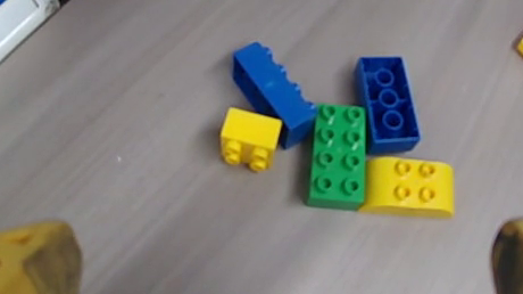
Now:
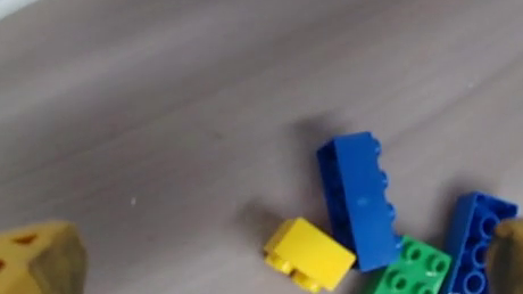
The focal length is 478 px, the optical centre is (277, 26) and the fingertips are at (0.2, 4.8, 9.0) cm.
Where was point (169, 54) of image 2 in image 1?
[111, 56]
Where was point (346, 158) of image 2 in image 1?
[247, 62]
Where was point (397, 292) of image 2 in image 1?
[331, 142]
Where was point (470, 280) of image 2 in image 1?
[388, 118]
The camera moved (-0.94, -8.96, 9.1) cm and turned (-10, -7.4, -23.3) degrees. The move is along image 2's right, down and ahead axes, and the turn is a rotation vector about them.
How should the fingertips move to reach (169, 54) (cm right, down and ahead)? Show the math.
Same point in image 1: (111, 56)
Lens distortion: small
Corrected for the turn = (111, 56) rotated by (10, 7.4, 23.3) degrees = (192, -80)
Disparity in y = -80 - 54 = -134 px
Pixels from centre = -80 - 26 = -106 px
Depth = (focal length × move down - pixels from centre × move ahead) / disparity = (478 × (-8.96) - (-106) × 9.1) / (-134) = (-4282.88 - (-964.6)) / (-134) = -3318.28 / (-134) = 24.8 cm
Right of the camera = (x - centre x) × depth / focal length = (169 - 277) × 24.8 / 478 = -5.6 cm
Down from the camera = (y - centre y) × depth / focal length = (54 - 26) × 24.8 / 478 = 1.5 cm
From the fingertips = (right, down, depth) - fingertips = (-5.6, 1.5, 24.8) - (0.2, 4.8, 9.0) = (-5.8, -3.3, 15.8) cm
Would closing now pinch that exact spot? no
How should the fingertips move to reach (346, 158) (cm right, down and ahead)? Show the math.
Same point in image 1: (247, 62)
Lens distortion: small
Corrected for the turn = (247, 62) rotated by (10, 7.4, 23.3) degrees = (312, -22)
Disparity in y = -22 - 158 = -180 px
Pixels from centre = -22 - 26 = -48 px
Depth = (focal length × move down - pixels from centre × move ahead) / disparity = (478 × (-8.96) - (-48) × 9.1) / (-180) = (-4282.88 - (-436.8)) / (-180) = -3846.08 / (-180) = 21.4 cm
Right of the camera ≈ 3.2 cm
Down from the camera ≈ 6.1 cm
From the fingertips = (right, down, depth) - fingertips = (3.2, 6.1, 21.4) - (0.2, 4.8, 9.0) = (3.0, 1.3, 12.4) cm
Would closing now pinch that exact spot? no
